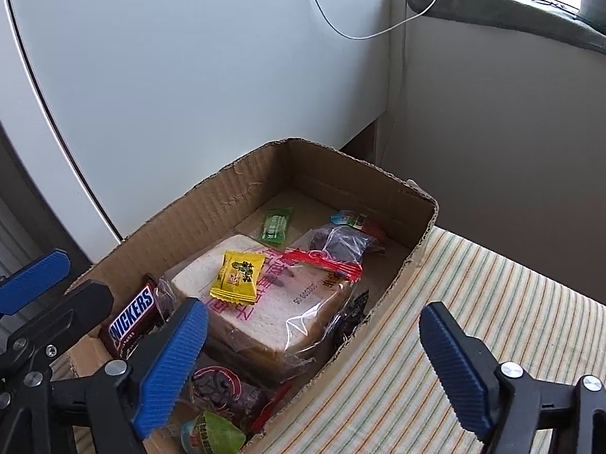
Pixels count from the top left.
Does the yellow candy packet measure less than 1 centimeter from side to side?
Answer:
no
The green packet near (275, 226) — depth? Roughly is fine.
Answer:
about 28 centimeters
Any open cardboard box in view?
Answer:
yes
